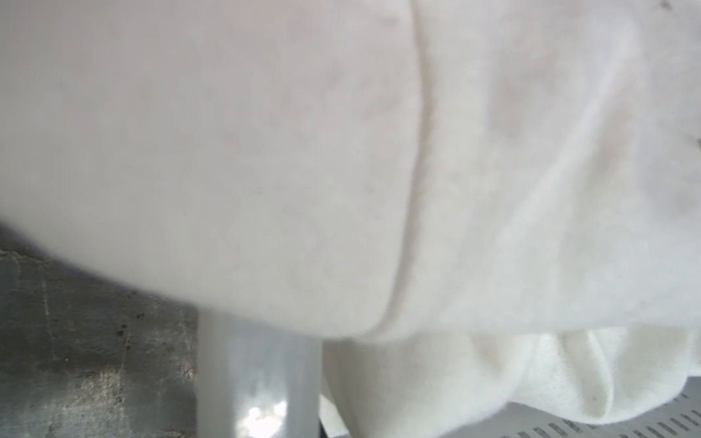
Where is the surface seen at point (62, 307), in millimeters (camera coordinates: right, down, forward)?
(-94, 27, 127)

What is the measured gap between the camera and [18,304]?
4.73 inches

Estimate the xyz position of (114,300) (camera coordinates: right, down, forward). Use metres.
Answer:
(-0.080, 0.026, 0.136)

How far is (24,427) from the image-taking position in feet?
0.408

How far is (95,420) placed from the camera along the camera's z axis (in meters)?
0.136

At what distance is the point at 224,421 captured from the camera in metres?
0.060

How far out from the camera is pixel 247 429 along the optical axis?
0.060 m

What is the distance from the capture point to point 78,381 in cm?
13.2

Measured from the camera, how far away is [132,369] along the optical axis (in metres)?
0.141

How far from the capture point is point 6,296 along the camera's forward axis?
118 millimetres

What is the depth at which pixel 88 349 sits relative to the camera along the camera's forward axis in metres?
0.133
